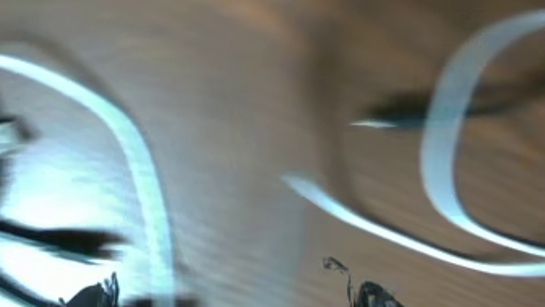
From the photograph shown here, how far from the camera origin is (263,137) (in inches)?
8.12

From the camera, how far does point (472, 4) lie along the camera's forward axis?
20.4cm

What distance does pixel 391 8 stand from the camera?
0.662ft

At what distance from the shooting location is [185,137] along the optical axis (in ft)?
0.669

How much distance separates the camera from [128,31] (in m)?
0.195

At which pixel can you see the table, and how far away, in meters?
(244, 5), 0.197 meters

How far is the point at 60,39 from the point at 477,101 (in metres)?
0.162

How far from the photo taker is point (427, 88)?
208mm

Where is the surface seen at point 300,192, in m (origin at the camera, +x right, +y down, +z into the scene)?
(0.011, 0.015, 0.211)

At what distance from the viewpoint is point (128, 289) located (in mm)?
212

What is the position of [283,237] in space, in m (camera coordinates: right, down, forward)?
(0.004, 0.034, 0.214)

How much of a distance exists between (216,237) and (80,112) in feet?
0.240

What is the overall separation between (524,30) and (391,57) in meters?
0.051

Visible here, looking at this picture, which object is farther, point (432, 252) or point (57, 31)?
point (432, 252)

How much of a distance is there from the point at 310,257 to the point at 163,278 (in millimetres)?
61

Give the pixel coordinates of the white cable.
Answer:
(138, 166)

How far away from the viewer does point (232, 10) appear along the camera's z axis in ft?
0.646
